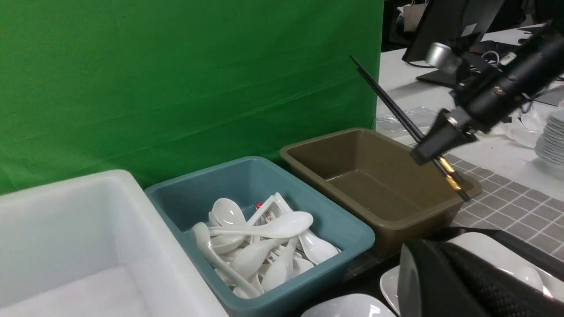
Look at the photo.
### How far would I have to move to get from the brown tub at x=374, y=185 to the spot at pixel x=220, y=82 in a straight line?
About 15.0 inches

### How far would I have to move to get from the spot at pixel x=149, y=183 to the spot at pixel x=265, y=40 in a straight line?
About 11.9 inches

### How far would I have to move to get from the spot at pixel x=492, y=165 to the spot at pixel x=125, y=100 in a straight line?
About 31.1 inches

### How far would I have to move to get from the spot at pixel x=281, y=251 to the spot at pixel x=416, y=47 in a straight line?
About 38.7 inches

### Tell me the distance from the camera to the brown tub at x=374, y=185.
About 32.2 inches

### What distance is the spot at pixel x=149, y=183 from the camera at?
About 25.2 inches

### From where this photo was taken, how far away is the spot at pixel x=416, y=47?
About 51.0 inches

